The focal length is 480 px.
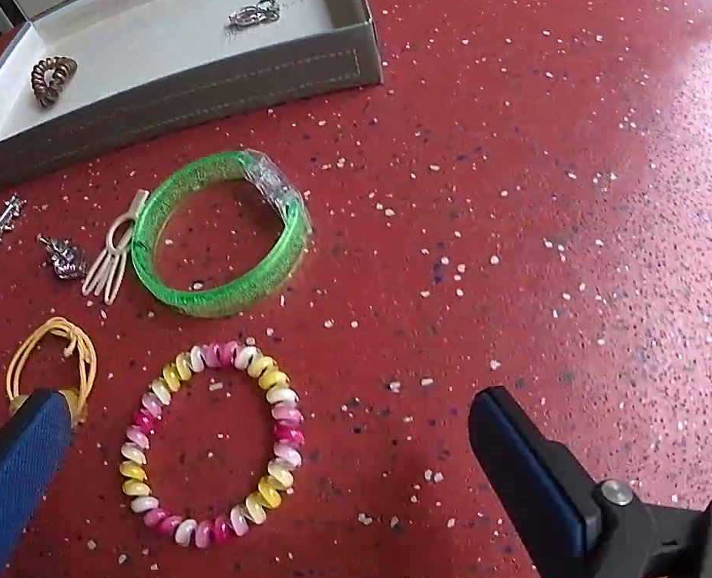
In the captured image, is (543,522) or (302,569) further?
(302,569)

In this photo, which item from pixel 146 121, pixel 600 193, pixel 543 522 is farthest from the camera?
pixel 146 121

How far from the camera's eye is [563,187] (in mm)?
180

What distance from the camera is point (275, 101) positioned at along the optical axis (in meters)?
0.23

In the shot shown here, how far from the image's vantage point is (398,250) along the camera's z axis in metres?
0.18

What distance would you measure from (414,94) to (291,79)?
0.199 feet

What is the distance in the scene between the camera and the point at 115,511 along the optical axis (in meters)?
0.14

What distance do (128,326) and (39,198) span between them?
0.12m

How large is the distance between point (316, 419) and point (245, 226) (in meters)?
0.09

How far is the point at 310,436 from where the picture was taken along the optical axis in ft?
0.49

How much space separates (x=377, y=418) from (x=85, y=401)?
0.10 meters

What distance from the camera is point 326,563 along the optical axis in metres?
0.13

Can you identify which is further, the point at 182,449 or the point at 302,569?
the point at 182,449

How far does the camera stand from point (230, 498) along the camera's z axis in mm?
141

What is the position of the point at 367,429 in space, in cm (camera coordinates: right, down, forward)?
(0.5, 4.5, 14.7)

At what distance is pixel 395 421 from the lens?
0.15 m

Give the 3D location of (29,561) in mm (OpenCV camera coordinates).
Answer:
(-120, 112, 130)

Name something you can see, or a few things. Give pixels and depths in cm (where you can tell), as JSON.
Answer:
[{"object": "green bangle", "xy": [221, 235]}, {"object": "pink-yellow bead bracelet", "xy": [213, 445]}, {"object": "yellow hair tie", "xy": [54, 358]}, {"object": "brown spiral hair tie", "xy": [52, 81]}, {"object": "silver charm", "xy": [252, 14], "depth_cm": 26.4}, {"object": "grey tray", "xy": [204, 91], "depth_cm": 21.1}]
